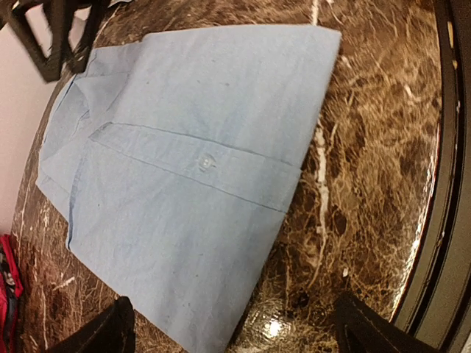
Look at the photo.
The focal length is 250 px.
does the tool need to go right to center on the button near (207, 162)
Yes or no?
No

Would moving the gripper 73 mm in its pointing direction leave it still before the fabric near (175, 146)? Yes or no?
Yes

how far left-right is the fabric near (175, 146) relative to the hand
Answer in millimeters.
Left by 49 mm

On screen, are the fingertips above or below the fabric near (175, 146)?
Below

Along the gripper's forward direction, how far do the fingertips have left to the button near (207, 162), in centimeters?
11.8 cm

